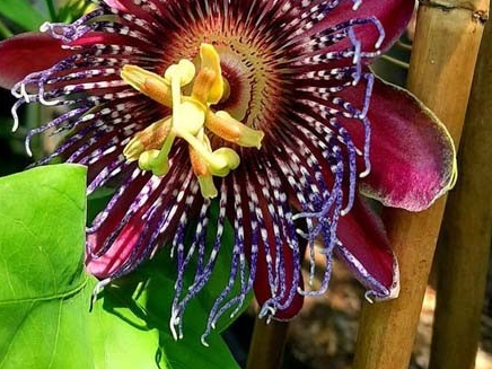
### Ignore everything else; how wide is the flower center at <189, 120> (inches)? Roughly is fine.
The flower center at <189, 120> measures 1 in across.

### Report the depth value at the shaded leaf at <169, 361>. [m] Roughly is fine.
The estimated depth of the shaded leaf at <169, 361> from the camera is 0.25 m.

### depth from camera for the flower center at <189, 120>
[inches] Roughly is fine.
The range from the camera to the flower center at <189, 120> is 10 in.

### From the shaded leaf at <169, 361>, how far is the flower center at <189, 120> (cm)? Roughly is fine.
Between the shaded leaf at <169, 361> and the flower center at <189, 120>, the distance is 5 cm.

